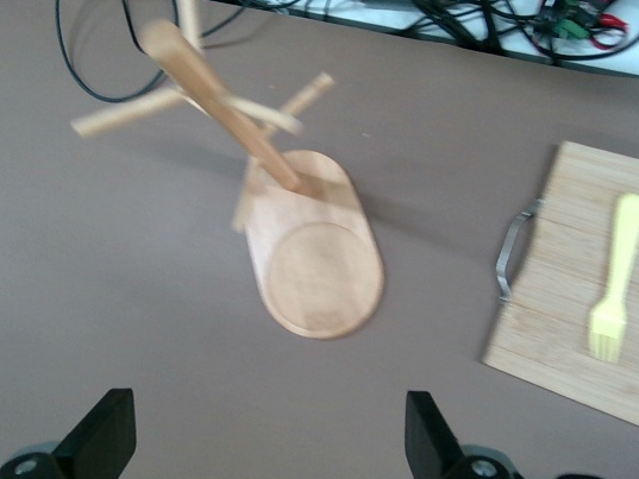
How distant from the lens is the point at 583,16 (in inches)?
19.52

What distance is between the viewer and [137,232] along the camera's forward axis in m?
0.582

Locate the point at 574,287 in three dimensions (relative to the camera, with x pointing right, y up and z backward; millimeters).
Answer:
(243, -46, -449)

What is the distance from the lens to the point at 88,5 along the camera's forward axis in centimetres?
67.2

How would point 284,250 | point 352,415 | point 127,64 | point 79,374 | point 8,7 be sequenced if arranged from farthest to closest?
point 8,7, point 127,64, point 79,374, point 284,250, point 352,415

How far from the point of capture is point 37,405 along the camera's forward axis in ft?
1.858

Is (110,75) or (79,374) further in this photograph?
(110,75)

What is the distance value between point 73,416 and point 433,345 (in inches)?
17.46

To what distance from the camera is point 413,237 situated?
19.96 inches

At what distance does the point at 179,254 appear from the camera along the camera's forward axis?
56.4 cm

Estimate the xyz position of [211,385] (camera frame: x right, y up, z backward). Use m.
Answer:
(-0.125, -0.169, -0.524)

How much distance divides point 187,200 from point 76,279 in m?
0.184

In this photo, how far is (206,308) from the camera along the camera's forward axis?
1.781 feet

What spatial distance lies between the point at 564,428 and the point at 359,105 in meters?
0.400

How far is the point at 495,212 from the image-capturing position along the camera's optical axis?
1.619ft

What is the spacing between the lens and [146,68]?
62.7 cm

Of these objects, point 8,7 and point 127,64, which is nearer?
point 127,64

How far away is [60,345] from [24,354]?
0.057m

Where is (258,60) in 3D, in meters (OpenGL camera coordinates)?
(-0.078, 0.231, -0.591)

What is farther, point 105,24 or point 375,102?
point 105,24

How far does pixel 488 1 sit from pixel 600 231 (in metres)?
0.281

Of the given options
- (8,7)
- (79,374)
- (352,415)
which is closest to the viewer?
(352,415)

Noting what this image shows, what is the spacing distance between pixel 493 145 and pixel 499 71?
0.285 ft
